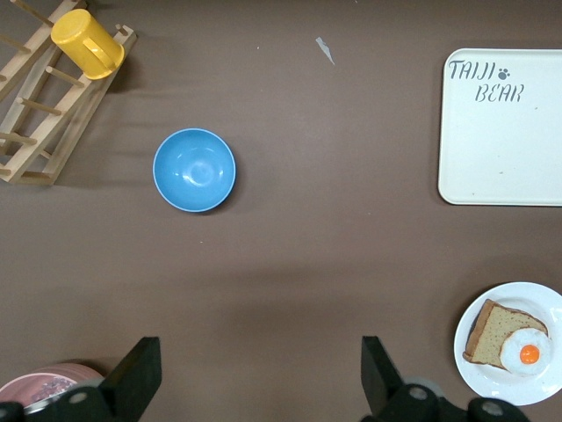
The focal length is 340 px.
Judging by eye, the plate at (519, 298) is 23 inches from the camera.
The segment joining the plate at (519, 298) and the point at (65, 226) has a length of 32 inches.
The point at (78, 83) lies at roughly 21 inches from the camera.
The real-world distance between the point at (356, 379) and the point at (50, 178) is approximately 26 inches.
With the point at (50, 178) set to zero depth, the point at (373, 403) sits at -18 inches.
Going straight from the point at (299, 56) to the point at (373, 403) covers 22 inches.
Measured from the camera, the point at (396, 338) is 24 inches away.
